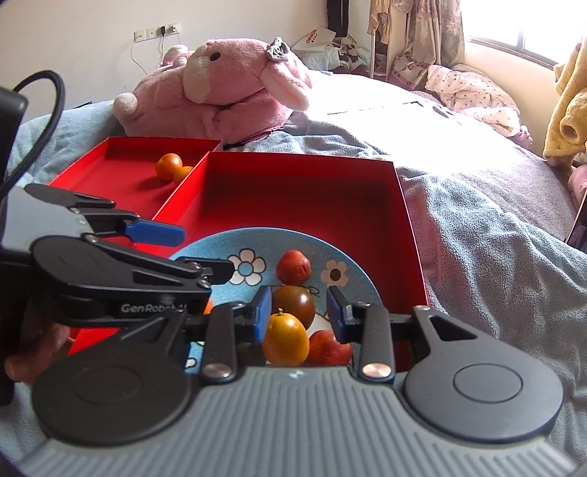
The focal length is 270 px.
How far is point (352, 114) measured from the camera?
741mm

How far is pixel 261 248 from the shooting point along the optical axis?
26.2 cm

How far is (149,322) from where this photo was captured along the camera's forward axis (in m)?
0.075

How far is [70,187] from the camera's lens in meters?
0.320

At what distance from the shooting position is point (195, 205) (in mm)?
308

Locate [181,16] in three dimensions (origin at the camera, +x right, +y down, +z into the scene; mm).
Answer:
(-845, -1530, 1410)

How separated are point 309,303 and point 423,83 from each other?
6.562 ft

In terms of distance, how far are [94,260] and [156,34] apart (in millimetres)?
2139

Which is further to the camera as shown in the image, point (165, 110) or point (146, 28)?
point (146, 28)

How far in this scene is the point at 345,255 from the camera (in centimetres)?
23.5

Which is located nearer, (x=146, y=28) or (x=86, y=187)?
(x=86, y=187)

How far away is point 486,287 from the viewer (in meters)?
0.219

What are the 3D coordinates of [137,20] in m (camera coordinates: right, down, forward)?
(-1.141, -1.472, 1.268)

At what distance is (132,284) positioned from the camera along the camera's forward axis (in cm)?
9.3

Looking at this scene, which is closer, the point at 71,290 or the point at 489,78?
the point at 71,290

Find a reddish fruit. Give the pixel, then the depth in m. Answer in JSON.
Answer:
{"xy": [328, 348], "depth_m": 0.161}

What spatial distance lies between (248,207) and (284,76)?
0.828 feet

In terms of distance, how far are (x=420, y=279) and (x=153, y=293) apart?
6.58 inches
